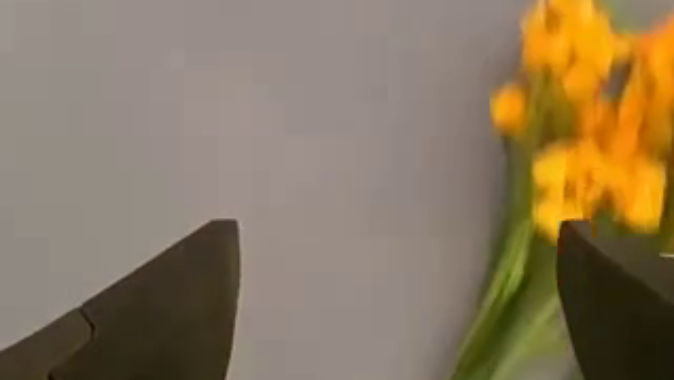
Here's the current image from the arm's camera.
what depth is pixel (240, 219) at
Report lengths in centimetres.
37.7
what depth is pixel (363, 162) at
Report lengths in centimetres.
35.1
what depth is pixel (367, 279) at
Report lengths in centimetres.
35.6
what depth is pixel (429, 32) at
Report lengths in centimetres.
33.3
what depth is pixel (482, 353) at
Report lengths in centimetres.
32.4
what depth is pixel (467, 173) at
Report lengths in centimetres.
33.3
